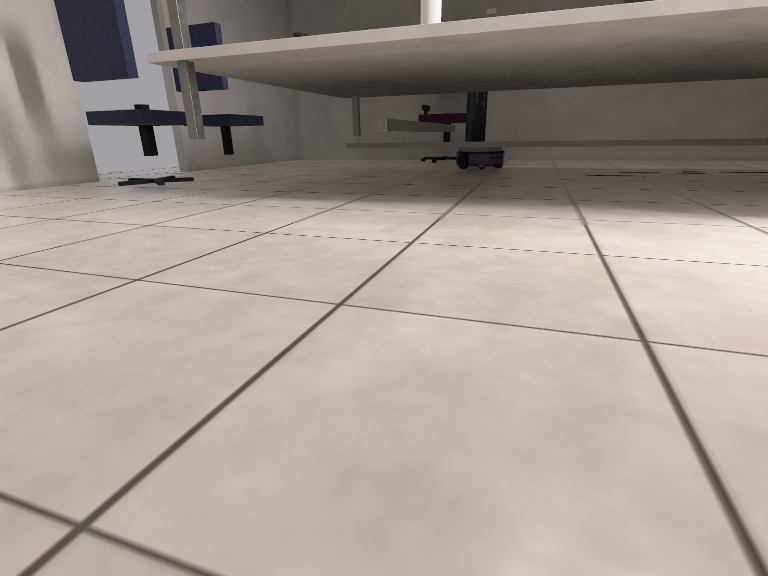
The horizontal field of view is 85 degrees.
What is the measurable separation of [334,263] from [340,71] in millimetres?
1861

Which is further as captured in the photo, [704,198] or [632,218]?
[704,198]

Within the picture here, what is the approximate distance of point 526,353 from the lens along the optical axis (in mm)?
717

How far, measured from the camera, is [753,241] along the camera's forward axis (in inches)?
55.62

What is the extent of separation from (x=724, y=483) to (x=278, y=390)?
553mm

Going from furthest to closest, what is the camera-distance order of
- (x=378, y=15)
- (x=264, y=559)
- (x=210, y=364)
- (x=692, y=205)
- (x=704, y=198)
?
(x=378, y=15) > (x=704, y=198) > (x=692, y=205) > (x=210, y=364) > (x=264, y=559)

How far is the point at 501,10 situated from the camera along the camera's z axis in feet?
17.945

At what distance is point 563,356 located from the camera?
0.706 metres

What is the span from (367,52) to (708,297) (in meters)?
1.780

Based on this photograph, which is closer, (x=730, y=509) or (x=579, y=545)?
(x=579, y=545)

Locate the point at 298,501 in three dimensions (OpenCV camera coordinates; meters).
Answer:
(-0.089, 0.221, 0.433)

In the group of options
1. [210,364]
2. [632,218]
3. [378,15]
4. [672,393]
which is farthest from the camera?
[378,15]

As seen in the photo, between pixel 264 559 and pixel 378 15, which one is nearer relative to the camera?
pixel 264 559

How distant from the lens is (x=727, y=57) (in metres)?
2.330

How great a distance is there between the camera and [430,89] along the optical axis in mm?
3706

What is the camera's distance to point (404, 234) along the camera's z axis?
5.237ft

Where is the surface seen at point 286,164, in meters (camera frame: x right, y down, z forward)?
(-1.370, -1.735, 5.879)

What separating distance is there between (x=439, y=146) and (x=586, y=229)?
2.683 metres

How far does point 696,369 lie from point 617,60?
93.18 inches

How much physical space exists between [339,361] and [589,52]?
2230 millimetres

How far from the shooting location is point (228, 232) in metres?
1.680

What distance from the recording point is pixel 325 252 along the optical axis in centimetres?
136.6

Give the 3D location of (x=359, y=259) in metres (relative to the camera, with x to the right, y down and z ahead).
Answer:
(-0.075, -0.087, 1.282)
